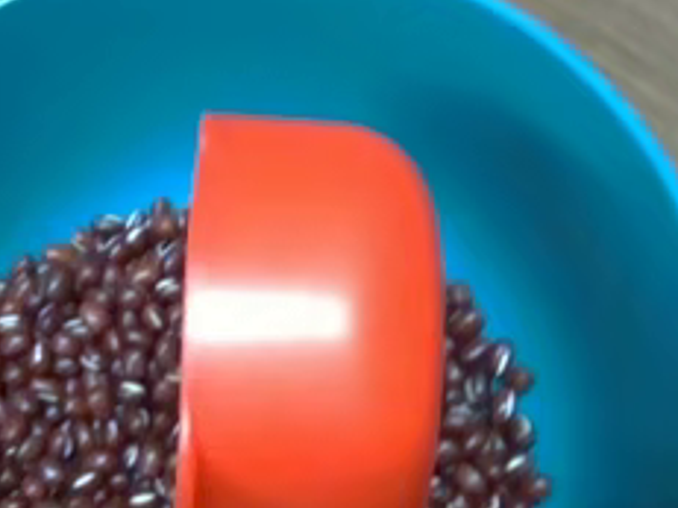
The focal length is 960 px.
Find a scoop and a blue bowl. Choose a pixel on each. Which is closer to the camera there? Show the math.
Scoop: pixel (312, 356), depth ≈ 10.1 cm
Blue bowl: pixel (24, 130), depth ≈ 20.5 cm
Comparison: 10.1 < 20.5
Closer: scoop
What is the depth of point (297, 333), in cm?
10.1
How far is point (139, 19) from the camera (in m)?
0.192
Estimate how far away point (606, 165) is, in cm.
16.0
